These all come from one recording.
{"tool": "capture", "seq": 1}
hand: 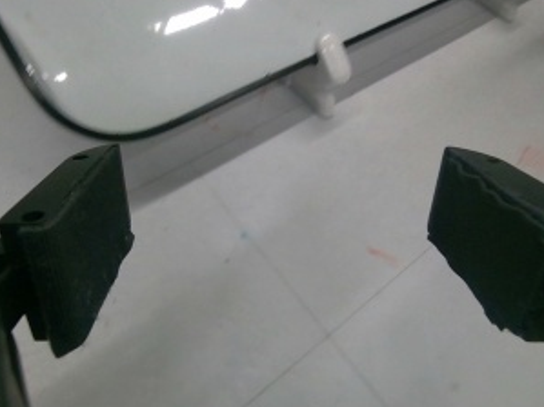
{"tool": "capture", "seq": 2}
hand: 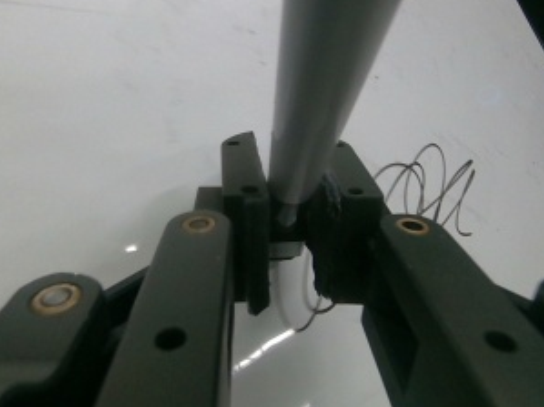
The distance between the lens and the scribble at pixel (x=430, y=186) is 16.9 cm.
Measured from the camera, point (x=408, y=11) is 20.4 cm away.
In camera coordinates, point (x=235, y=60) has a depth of 13.8 cm.
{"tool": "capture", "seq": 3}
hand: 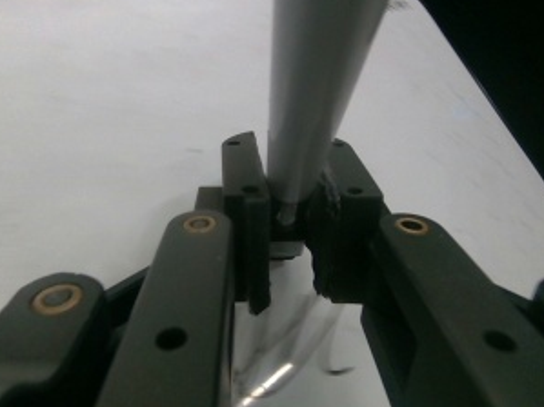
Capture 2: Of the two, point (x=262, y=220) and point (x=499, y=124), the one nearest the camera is point (x=262, y=220).
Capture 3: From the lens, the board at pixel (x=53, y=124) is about 10.3 cm away.
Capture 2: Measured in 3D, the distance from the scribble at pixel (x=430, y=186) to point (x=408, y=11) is 9.8 cm.
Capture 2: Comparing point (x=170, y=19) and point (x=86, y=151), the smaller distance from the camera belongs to point (x=86, y=151).
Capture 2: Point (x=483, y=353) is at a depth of 5.2 cm.
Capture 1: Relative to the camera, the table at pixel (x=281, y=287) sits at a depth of 14.7 cm.
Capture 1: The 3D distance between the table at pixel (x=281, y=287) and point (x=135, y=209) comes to 6.5 cm.
